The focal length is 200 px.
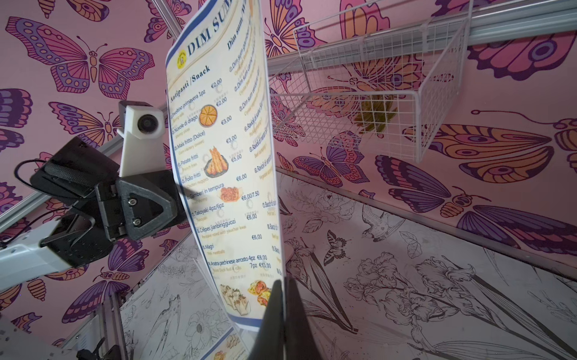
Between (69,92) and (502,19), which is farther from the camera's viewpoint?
(69,92)

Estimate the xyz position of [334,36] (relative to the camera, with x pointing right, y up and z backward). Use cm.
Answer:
(9.6, 24.9, -38.6)

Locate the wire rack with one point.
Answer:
(437, 103)

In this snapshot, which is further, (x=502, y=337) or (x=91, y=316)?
(x=91, y=316)

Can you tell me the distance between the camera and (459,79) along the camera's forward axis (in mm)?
269

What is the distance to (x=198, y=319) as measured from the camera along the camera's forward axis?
1.837 ft

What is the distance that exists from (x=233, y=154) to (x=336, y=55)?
1.034 ft

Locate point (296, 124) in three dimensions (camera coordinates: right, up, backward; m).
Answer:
(0.040, 0.152, -0.633)

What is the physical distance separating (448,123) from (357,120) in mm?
169

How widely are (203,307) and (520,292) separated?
0.706m

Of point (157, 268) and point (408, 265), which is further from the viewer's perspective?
point (157, 268)

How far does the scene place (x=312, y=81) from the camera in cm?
48.6

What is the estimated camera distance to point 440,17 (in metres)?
0.267

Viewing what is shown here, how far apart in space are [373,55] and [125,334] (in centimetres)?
94.3

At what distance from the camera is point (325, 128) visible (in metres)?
0.563

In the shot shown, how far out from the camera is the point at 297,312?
0.073m

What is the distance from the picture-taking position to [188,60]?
165mm

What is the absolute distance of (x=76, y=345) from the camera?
65.9 centimetres
